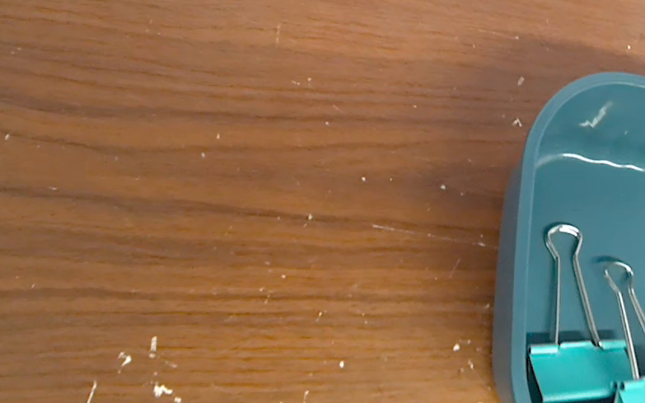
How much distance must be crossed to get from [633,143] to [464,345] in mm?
133

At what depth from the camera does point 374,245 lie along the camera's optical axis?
0.271m

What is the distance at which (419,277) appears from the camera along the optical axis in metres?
0.268

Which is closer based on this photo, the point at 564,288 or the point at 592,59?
the point at 564,288

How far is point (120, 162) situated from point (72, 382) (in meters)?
0.083

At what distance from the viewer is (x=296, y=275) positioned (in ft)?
0.881

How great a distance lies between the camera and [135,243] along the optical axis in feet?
0.890

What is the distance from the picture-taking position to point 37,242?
0.271 meters

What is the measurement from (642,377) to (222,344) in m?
0.191

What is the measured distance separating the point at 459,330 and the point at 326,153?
0.101 meters

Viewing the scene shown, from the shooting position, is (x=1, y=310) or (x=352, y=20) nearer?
(x=1, y=310)

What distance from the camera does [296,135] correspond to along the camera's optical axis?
28.0 centimetres

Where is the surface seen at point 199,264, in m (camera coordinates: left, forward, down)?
(0.048, 0.270, 0.024)

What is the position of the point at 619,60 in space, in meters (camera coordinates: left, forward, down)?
(-0.174, 0.290, -0.076)

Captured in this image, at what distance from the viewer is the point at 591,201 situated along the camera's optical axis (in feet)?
0.892

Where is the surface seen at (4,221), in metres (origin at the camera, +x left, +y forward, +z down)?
(0.121, 0.273, 0.004)

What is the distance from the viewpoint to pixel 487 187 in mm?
276

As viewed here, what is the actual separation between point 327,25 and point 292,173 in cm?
7.5

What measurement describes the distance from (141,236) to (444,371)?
5.65 inches

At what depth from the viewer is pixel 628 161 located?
0.275 m

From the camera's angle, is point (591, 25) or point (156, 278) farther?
point (591, 25)
